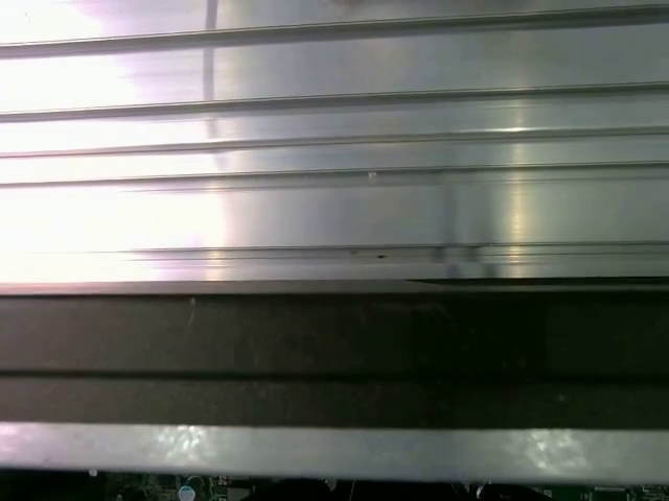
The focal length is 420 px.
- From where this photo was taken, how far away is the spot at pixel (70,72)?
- 21.6 centimetres
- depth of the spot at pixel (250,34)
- 21.0 centimetres
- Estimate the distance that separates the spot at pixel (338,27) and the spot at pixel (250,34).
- 4.5 centimetres
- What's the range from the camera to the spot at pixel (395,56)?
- 20.6 centimetres
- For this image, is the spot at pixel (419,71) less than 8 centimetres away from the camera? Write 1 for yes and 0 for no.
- 0
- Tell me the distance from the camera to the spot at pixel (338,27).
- 20.6 centimetres
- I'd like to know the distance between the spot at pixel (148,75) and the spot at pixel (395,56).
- 12.8 centimetres
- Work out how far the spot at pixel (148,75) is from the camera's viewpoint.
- 21.4 centimetres
